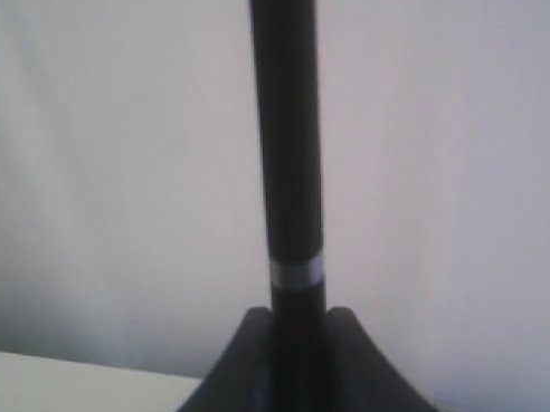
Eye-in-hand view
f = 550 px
camera-to-point (134, 15) distance	26.3 inches
Distance (point (13, 194), point (133, 240))	9.1 inches
point (391, 96) observed depth	23.1 inches
nearer to lens (point (239, 383) / point (126, 287))	point (239, 383)
larger camera distance point (36, 332) or point (13, 194)	point (36, 332)
